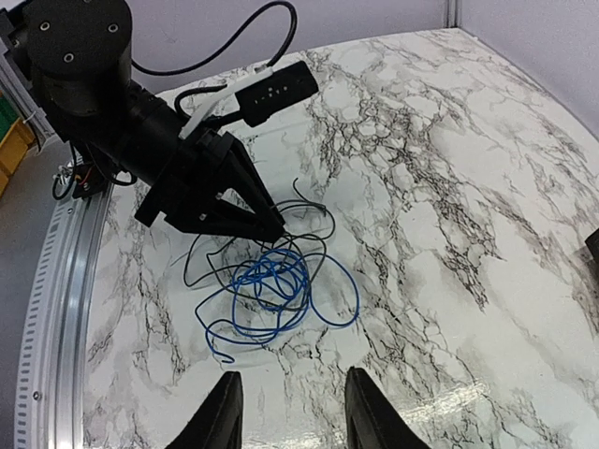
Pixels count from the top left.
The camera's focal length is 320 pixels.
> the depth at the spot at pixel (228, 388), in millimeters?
~82 millimeters.
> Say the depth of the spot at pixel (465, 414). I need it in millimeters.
~187 millimeters.
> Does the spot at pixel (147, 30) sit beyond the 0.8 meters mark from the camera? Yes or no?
No.
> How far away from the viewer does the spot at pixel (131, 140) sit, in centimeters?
~19.5 centimeters.
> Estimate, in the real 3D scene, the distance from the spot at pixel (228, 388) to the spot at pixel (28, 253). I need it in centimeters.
~49.8 centimeters.
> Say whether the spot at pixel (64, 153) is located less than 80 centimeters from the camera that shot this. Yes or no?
Yes.
